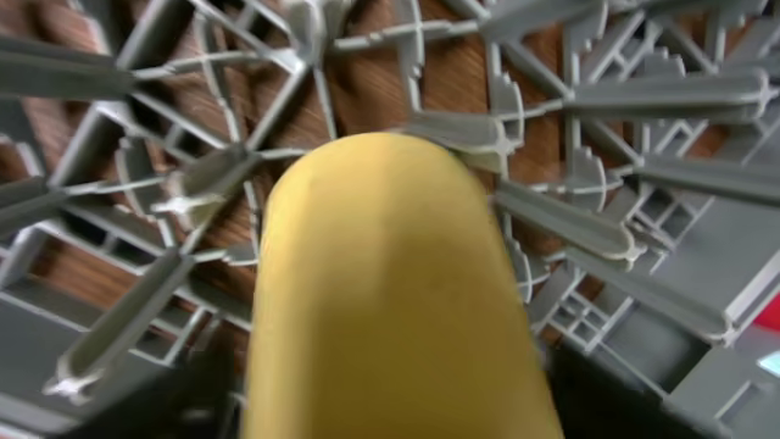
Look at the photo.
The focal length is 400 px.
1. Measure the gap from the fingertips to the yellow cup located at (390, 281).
The gap is 29 millimeters.
